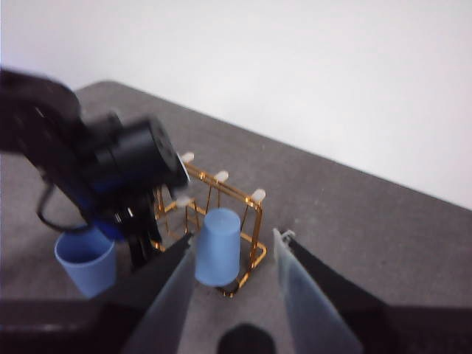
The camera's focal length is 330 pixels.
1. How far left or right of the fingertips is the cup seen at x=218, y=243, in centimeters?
3.3 cm to the left
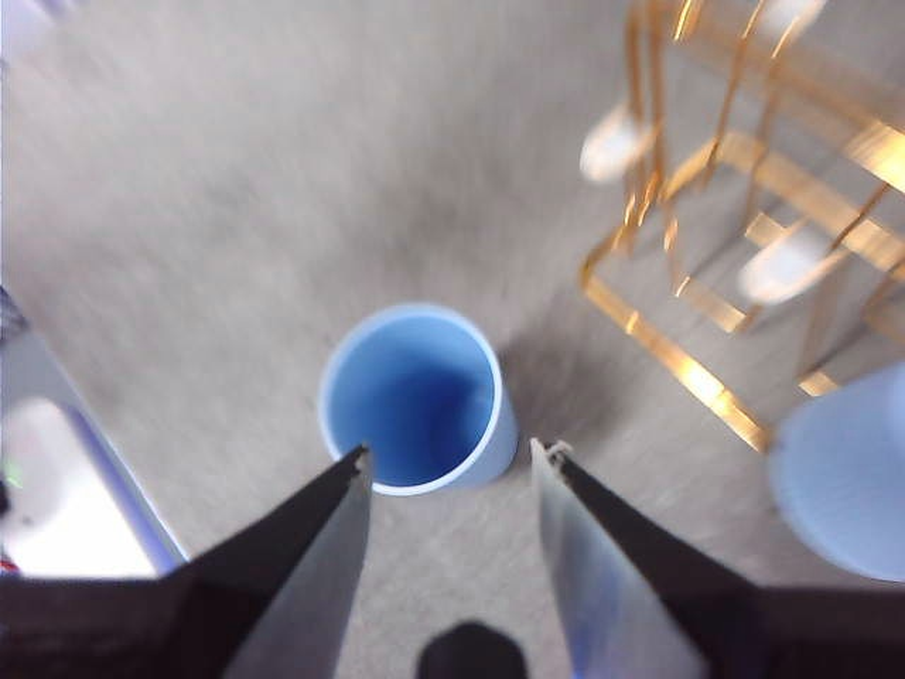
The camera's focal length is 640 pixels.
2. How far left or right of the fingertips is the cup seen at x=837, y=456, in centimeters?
13.7 cm to the right
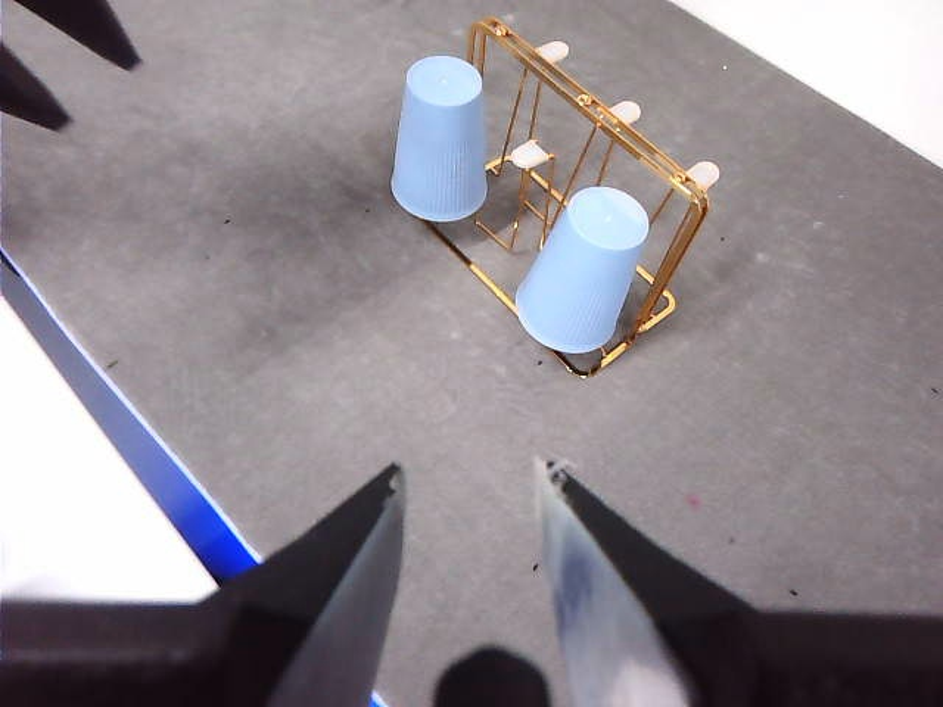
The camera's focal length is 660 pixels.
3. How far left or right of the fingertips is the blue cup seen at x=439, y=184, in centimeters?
3.2 cm to the left
